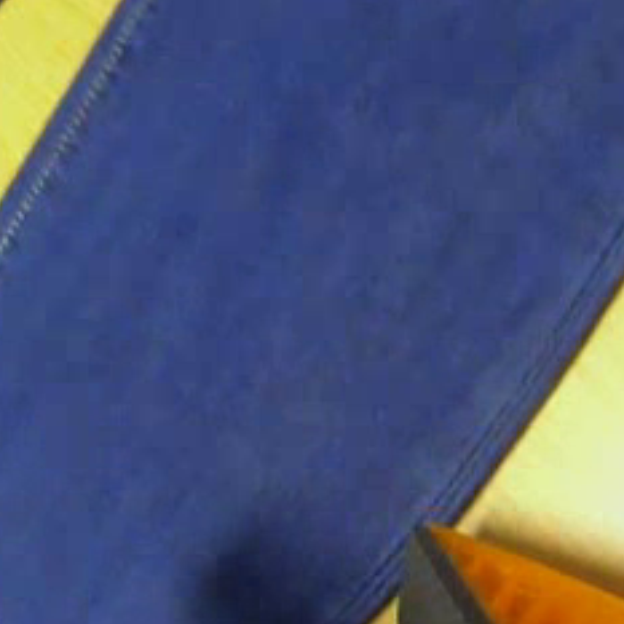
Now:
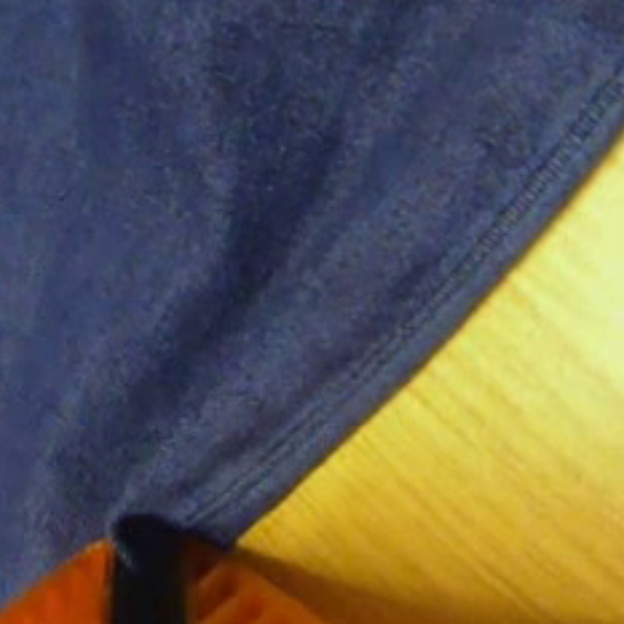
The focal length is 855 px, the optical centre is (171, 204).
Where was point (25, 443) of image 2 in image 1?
[117, 396]
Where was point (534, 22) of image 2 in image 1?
[515, 130]
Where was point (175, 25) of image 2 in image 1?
[301, 121]
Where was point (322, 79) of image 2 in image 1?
[389, 157]
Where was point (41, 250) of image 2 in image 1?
[169, 259]
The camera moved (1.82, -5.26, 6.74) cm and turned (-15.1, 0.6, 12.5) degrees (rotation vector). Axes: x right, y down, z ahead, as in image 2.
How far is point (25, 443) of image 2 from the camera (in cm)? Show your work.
Match in image 1: (117, 396)
Lens distortion: too large to triangulate
Depth ≈ 16.0 cm
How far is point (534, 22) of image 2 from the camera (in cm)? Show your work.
Match in image 1: (515, 130)
Lens distortion: too large to triangulate
Depth ≈ 9.3 cm
